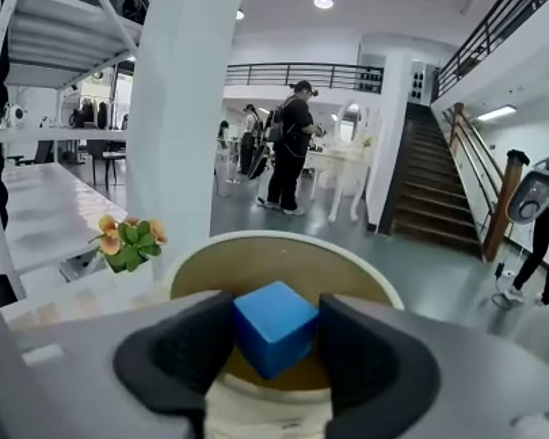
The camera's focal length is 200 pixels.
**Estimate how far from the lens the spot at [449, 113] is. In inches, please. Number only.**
128.3

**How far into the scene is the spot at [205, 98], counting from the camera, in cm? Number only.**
59.2

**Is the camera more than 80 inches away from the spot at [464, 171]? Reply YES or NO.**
YES.

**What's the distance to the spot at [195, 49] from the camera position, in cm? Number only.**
47.5

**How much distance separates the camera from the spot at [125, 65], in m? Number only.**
3.389

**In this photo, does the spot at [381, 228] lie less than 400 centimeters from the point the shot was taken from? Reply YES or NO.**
YES.

